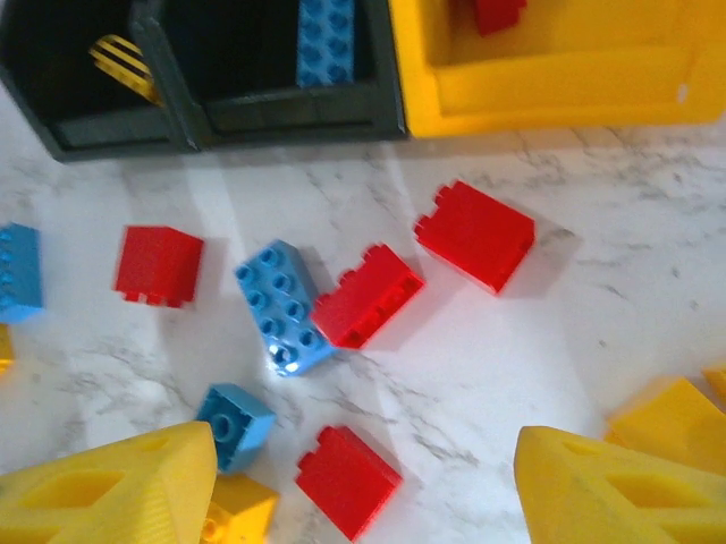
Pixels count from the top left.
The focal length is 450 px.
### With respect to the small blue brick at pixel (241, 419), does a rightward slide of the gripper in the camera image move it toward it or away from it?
away from it

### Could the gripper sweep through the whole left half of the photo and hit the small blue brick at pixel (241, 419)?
yes

